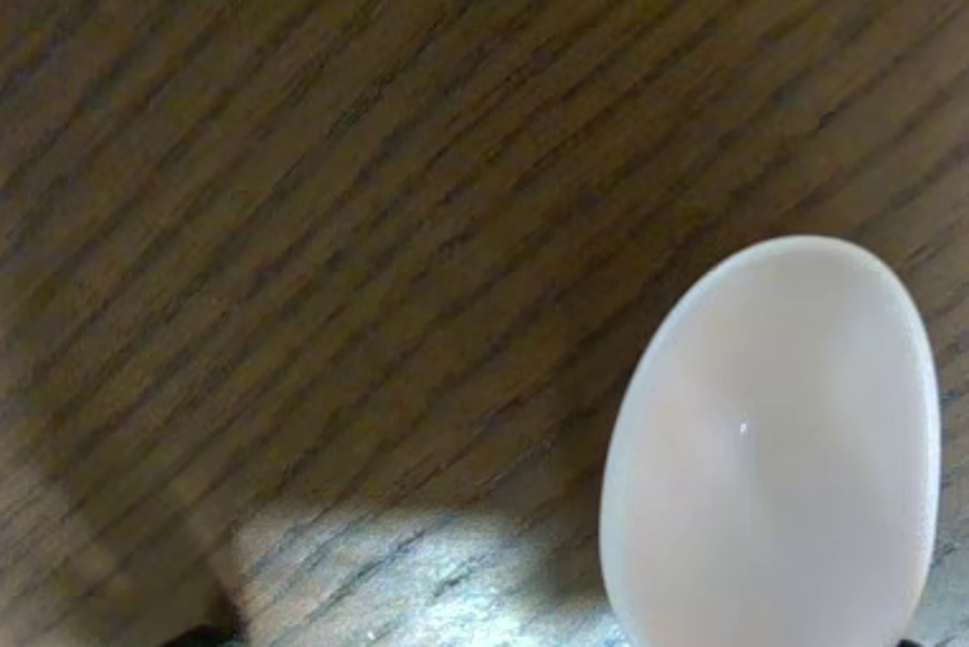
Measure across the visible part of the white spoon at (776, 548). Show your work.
True span: about 3.2 cm
Edge pixels: (602, 548), (929, 548)
Span in the image = 929 - 602 = 327 px
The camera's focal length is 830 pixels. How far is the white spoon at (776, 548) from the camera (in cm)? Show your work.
Distance = focal length * true span / span in the image = 830 * 3.2 / 327 = 8.1 cm
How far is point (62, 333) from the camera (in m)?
0.083
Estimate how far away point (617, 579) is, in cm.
8.2
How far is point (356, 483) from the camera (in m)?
0.087
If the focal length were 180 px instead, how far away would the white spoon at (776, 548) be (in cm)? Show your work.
Distance = focal length * true span / span in the image = 180 * 3.2 / 327 = 1.8 cm
